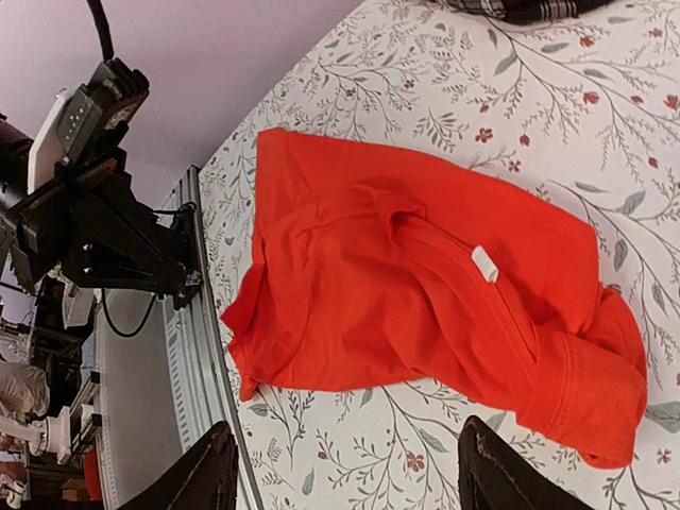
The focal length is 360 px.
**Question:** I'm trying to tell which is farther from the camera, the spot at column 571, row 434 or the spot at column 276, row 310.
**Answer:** The spot at column 276, row 310.

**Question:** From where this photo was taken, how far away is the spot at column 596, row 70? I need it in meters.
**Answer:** Roughly 0.237m.

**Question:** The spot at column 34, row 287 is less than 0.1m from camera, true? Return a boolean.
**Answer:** False

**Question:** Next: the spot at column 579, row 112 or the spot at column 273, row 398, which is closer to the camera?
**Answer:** The spot at column 579, row 112.

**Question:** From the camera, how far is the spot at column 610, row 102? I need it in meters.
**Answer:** Roughly 0.224m.

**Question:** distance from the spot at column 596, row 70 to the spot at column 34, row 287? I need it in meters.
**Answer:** Roughly 0.457m.

